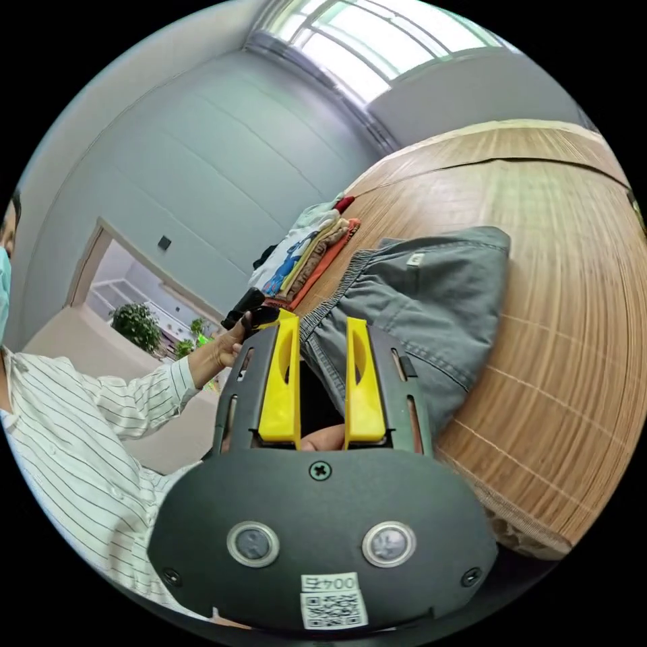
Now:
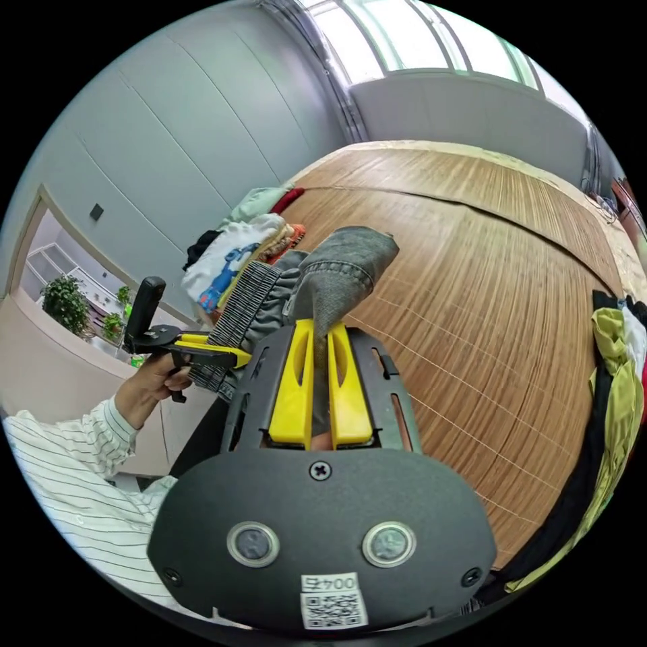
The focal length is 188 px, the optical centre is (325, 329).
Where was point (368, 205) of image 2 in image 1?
[411, 188]
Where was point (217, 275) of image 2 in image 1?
[280, 266]
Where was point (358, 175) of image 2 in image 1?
[398, 172]
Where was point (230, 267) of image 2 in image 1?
[292, 255]
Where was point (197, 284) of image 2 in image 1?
[261, 278]
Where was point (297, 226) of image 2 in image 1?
[352, 219]
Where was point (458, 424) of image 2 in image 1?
[574, 337]
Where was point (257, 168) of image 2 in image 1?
[306, 195]
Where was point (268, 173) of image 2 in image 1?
[318, 199]
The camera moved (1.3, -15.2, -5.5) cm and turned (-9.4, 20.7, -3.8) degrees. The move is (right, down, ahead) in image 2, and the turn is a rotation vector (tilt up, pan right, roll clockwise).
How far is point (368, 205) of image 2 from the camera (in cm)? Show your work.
In image 1: (411, 188)
Lens distortion: too large to triangulate
Estimated depth ≈ 59.4 cm
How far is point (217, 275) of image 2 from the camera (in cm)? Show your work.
In image 1: (280, 266)
Lens distortion: too large to triangulate
Estimated depth ≈ 53.1 cm
